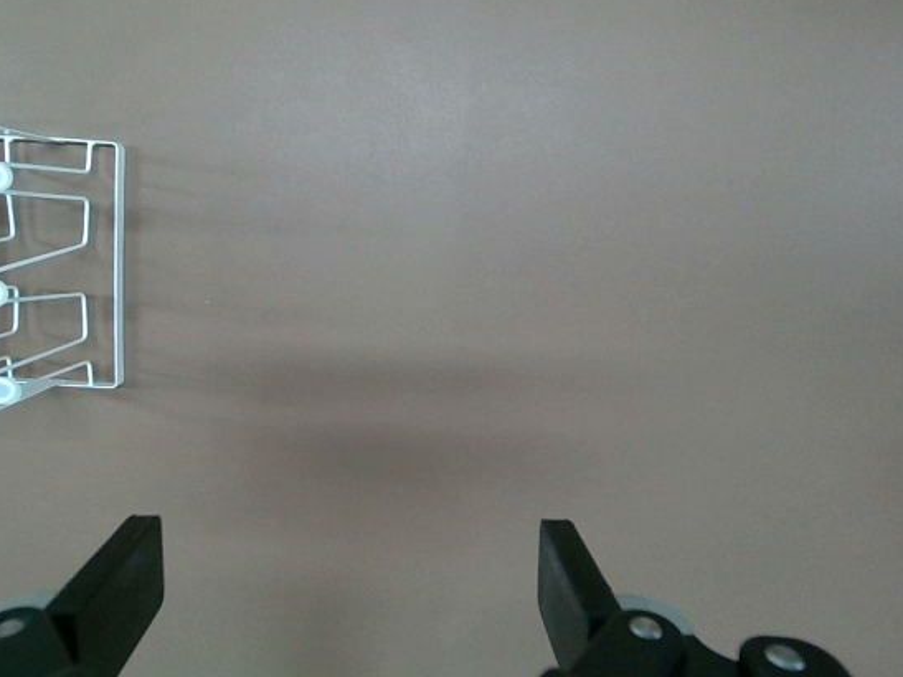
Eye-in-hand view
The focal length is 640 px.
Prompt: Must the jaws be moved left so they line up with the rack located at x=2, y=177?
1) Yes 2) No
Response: 1

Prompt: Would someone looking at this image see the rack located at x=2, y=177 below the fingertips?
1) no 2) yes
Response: 1

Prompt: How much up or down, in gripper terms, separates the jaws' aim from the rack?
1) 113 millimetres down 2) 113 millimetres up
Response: 2

